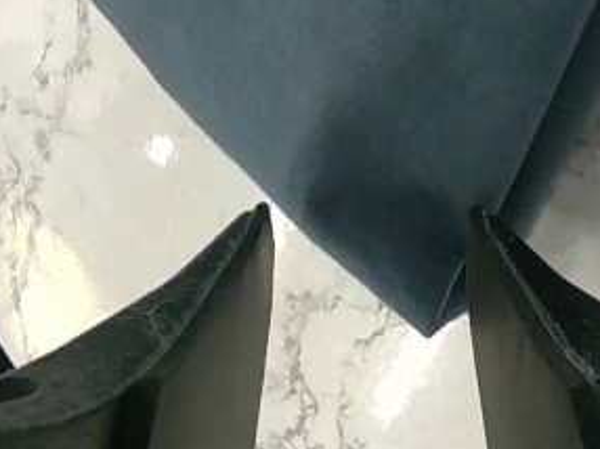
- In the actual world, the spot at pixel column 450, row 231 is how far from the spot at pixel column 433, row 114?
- 24 millimetres
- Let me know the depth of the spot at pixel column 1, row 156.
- 366 millimetres
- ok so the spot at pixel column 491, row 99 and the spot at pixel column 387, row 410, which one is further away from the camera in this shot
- the spot at pixel column 387, row 410
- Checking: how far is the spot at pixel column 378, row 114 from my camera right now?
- 147 millimetres
